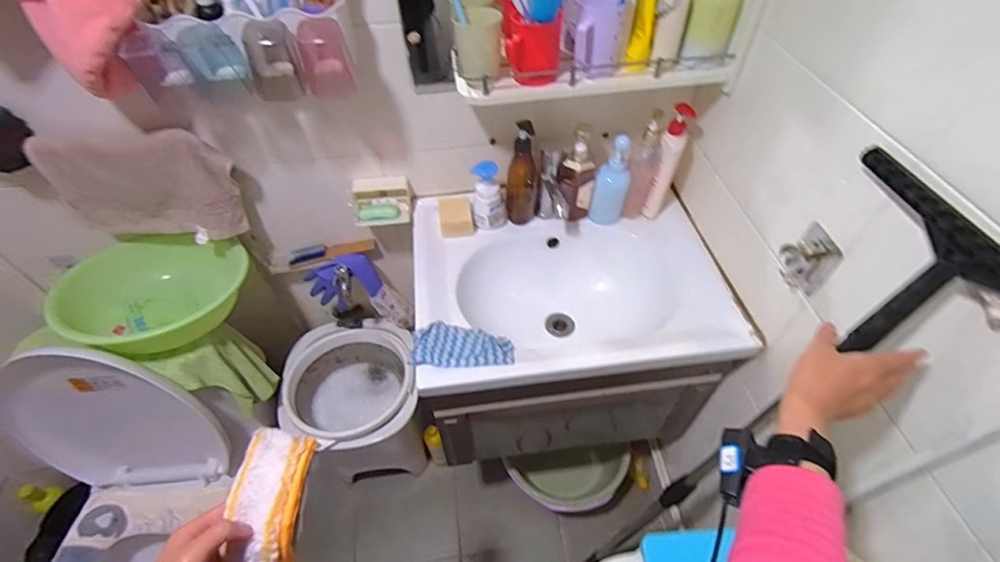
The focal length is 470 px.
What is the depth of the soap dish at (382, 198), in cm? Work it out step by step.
Edges: (351, 196), (414, 196)
Real size ≈ 13.9 cm
Size in pixels = 414 - 351 = 63 px
Depth = focal length × real size / size in pixels = 470 × 13.9 / 63 = 103.7 cm
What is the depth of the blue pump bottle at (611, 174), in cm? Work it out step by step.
Edges: (622, 133), (603, 225)
Real size ≈ 20.3 cm
Size in pixels = √((622 - 603)² + (225 - 133)²) = 94 px
Depth = focal length × real size / size in pixels = 470 × 20.3 / 94 = 101.5 cm
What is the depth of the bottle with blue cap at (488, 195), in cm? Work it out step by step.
Edges: (483, 160), (491, 229)
Real size ≈ 15.1 cm
Size in pixels = √((491 - 483)² + (229 - 160)²) = 69 px
Depth = focal length × real size / size in pixels = 470 × 15.1 / 69 = 102.9 cm
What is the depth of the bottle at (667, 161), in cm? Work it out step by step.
Edges: (686, 103), (648, 218)
Real size ≈ 25.7 cm
Size in pixels = √((686 - 648)² + (218 - 103)²) = 121 px
Depth = focal length × real size / size in pixels = 470 × 25.7 / 121 = 99.8 cm
